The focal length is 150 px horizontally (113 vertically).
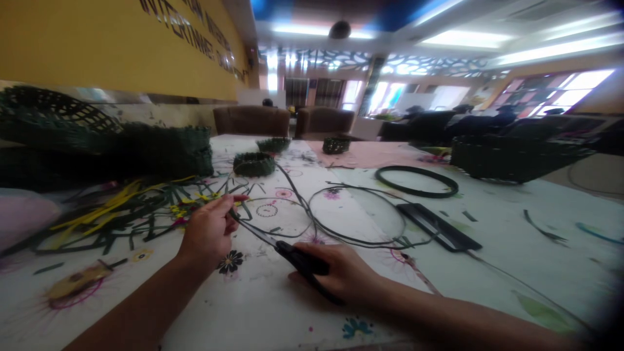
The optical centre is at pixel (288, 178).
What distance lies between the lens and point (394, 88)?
17.672 feet

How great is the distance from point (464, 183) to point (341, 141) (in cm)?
57.0

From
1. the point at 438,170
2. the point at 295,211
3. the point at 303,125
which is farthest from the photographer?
the point at 303,125

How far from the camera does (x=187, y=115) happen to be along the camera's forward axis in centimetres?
121.3

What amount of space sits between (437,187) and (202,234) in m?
0.771

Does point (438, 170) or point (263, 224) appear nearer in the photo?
point (263, 224)

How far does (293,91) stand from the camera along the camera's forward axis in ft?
15.367

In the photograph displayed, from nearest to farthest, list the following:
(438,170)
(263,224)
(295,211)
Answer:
(263,224) → (295,211) → (438,170)

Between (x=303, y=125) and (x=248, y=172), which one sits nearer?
(x=248, y=172)

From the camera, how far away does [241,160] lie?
54.5 centimetres

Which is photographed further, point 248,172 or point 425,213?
point 248,172

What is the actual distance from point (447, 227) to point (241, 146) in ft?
3.240

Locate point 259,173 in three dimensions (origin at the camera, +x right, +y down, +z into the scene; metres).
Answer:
(-0.112, -0.026, 0.582)

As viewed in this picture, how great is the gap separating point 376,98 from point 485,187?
7015 mm

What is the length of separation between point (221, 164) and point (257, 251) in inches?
21.94

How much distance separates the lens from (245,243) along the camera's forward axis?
313mm

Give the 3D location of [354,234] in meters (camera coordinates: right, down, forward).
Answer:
(0.147, 0.164, 0.335)

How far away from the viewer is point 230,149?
90.0cm

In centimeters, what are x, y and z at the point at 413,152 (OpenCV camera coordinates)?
(80.5, -22.5, 97.7)

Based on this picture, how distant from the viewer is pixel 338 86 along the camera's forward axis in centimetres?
508.7

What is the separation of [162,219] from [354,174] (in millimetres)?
663

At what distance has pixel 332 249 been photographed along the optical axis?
0.694 ft

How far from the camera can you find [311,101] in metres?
4.687
